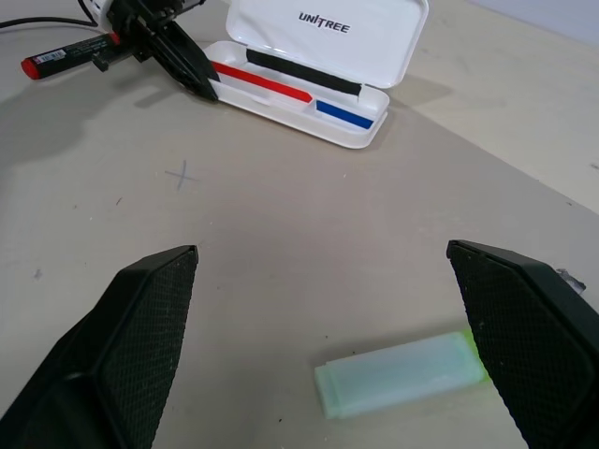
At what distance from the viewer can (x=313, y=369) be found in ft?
0.628

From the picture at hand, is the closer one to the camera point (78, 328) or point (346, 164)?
point (78, 328)

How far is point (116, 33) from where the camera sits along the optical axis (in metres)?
0.340

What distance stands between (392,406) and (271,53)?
0.354m

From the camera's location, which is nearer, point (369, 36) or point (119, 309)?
point (119, 309)

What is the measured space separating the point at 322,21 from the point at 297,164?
180 mm

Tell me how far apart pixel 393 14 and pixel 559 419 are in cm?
38.7

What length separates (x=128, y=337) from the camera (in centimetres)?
6.2

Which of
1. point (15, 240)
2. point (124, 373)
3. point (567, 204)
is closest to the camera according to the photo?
point (124, 373)

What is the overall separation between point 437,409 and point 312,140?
0.764ft

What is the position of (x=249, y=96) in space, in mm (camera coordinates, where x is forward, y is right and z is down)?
(341, -42, -118)

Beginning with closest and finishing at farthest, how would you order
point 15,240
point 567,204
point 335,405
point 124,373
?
1. point 124,373
2. point 335,405
3. point 15,240
4. point 567,204

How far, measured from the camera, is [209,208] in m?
0.262

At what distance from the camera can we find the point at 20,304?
7.99 inches

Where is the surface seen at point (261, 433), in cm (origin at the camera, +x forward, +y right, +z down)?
(16.6, -1.5, 9.6)

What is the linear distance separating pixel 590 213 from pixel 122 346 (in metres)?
0.373

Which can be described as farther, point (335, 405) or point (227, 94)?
point (227, 94)

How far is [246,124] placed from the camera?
339 mm

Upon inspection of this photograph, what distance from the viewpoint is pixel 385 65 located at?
0.371 m

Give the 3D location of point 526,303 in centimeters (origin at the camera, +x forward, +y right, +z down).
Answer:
(6.9, 4.4, 1.5)

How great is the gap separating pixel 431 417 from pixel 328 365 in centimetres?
5.6

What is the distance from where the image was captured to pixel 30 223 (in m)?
0.241

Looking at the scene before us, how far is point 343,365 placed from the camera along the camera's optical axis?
0.194 metres
